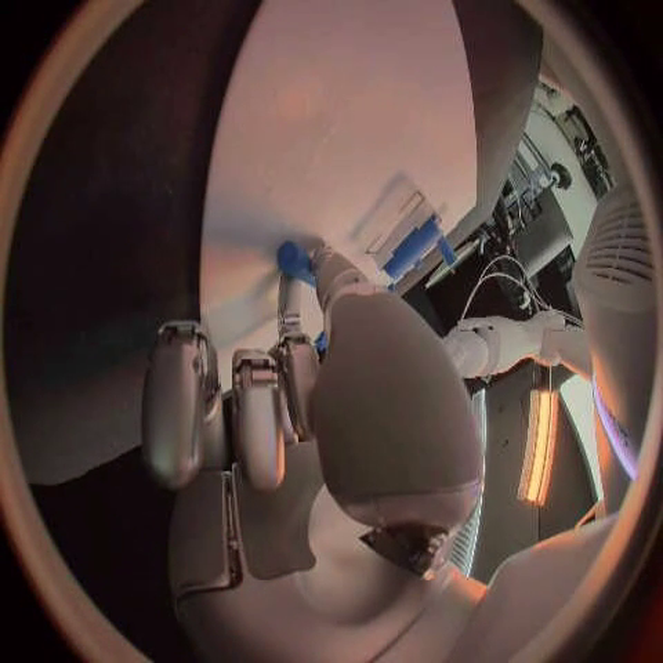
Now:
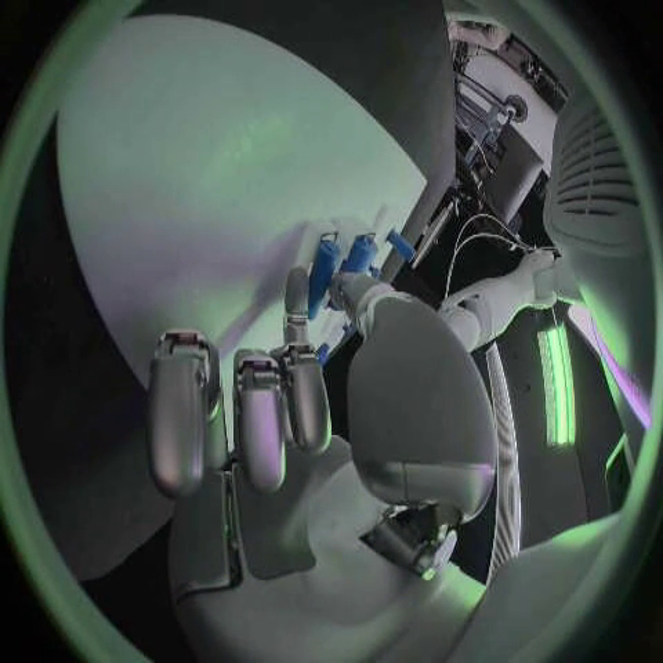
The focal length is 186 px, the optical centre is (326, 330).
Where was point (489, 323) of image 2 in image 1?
[497, 357]
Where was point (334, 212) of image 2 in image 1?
[421, 179]
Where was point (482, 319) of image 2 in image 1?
[492, 351]
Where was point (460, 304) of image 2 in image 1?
[474, 329]
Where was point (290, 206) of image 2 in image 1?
[405, 147]
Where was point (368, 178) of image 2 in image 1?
[449, 168]
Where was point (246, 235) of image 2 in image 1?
[371, 143]
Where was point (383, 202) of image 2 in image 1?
[447, 198]
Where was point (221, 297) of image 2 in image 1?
[323, 187]
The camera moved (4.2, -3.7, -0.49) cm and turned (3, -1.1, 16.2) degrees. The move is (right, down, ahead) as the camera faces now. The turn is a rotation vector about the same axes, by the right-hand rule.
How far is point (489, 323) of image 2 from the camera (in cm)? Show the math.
Match in image 1: (497, 357)
Lens distortion: too large to triangulate
Depth by eye: about 30.6 cm
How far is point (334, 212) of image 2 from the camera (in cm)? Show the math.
Match in image 1: (421, 179)
Lens distortion: too large to triangulate
Depth by eye: about 12.6 cm
